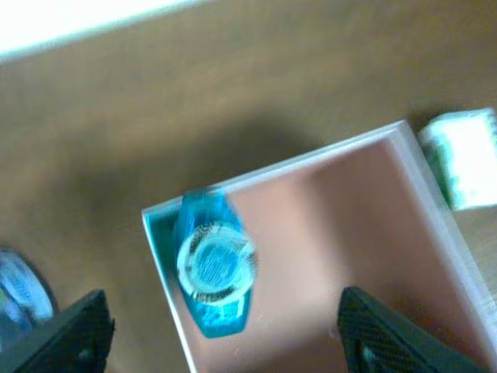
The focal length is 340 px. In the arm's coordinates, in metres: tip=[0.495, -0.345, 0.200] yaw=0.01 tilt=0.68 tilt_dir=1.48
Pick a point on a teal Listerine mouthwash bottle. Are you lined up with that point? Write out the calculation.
Teal Listerine mouthwash bottle: at (217, 259)
Spot straight below the gripper: (219, 295)
Gap right in the image ≈ -0.001 m
Gap up in the image ≈ 0.013 m
Image right, in the arm's axes = (cos(yaw), sin(yaw)) = (cos(0.01), sin(0.01)) = (1.000, 0.010)
Image up, in the arm's axes = (-sin(yaw), cos(yaw)) = (-0.010, 1.000)
Move = gap right · image right + gap up · image up = -0.001 · (1.000, 0.010) + 0.013 · (-0.010, 1.000) = (-0.001, 0.013) m
Target = tip + move = (0.495, -0.345) + (-0.001, 0.013) = (0.494, -0.332) m
Distance to move = √((-0.001)² + 0.013²) = 0.013 m
Lined up (within 0.02 m)? 0.013 < 0.02, so yes
